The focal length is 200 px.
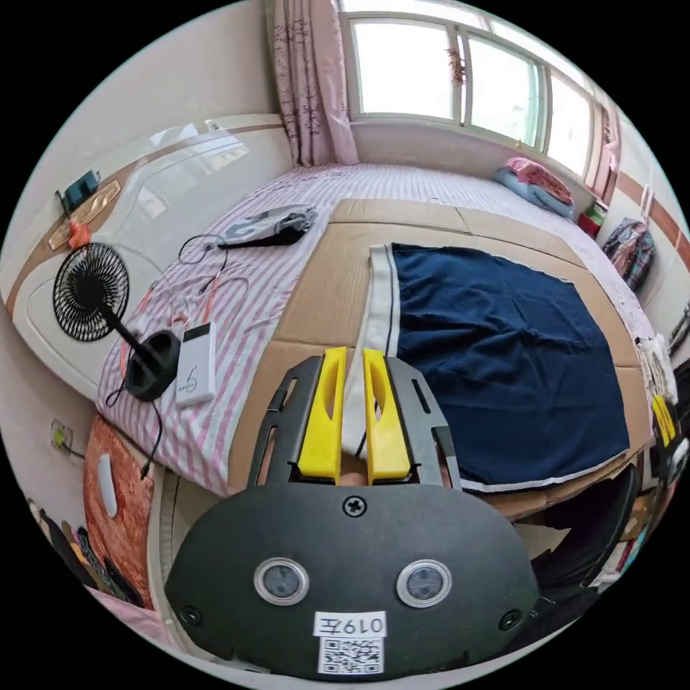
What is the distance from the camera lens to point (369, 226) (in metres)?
1.103

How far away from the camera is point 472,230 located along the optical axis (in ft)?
3.504

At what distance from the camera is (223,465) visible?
0.491 metres

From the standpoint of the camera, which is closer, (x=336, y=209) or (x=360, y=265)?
(x=360, y=265)

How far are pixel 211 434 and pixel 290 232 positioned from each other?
112.0 cm

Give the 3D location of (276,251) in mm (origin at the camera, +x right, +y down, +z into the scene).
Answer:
(-431, -591, 1065)

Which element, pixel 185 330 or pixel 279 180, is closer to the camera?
pixel 185 330

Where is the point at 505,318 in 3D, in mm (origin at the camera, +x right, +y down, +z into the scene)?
(616, -128, 649)

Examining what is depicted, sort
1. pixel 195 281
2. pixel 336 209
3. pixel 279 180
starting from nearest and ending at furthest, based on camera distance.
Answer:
1. pixel 195 281
2. pixel 336 209
3. pixel 279 180

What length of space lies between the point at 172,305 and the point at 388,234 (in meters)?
1.319

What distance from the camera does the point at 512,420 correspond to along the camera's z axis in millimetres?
476

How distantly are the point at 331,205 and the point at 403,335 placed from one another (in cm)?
137.4

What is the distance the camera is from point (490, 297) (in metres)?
0.716

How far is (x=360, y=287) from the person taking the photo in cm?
81.5

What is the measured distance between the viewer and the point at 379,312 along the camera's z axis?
695mm

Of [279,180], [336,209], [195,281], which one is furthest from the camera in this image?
[279,180]

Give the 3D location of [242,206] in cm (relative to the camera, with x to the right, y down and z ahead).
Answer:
(-105.3, -142.7, 152.6)

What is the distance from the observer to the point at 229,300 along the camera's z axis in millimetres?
880

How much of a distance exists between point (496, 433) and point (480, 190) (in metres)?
2.858

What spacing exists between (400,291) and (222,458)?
849mm

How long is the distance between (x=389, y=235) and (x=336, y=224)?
1.184ft

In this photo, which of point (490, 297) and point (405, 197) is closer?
point (490, 297)

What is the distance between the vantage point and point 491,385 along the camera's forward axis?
0.538 metres
